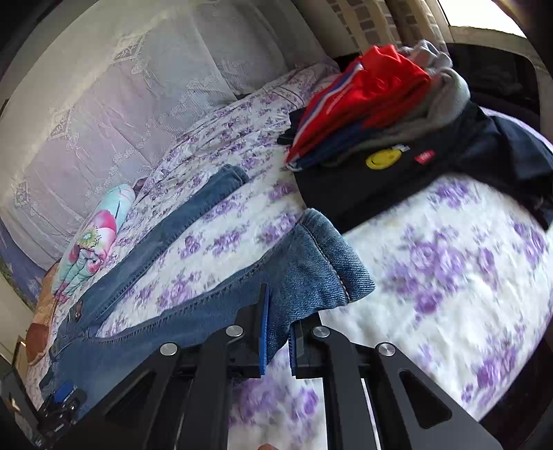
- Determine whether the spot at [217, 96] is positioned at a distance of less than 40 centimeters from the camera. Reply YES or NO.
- NO
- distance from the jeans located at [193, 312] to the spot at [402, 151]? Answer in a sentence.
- That's roughly 27.6 centimeters.
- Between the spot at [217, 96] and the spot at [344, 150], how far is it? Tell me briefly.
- Roughly 64.7 centimeters in a straight line.
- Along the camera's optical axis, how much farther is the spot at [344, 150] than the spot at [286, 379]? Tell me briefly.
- Looks like 11.2 centimeters.
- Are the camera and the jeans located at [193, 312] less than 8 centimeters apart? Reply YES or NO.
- NO
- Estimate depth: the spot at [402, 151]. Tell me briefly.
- 19.3 centimeters from the camera.
